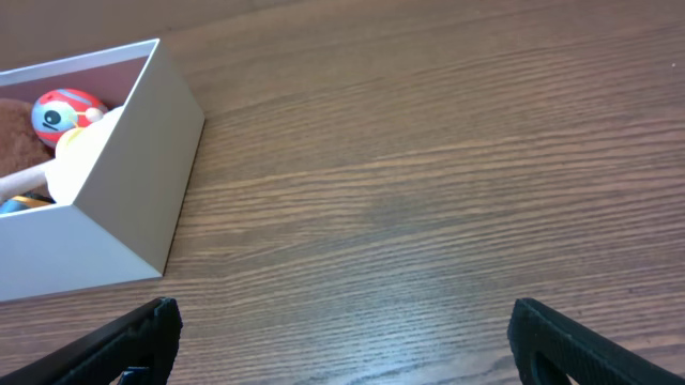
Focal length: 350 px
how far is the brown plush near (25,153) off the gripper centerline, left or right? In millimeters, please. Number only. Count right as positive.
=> -264
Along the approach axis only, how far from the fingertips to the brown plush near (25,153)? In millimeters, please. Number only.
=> 201
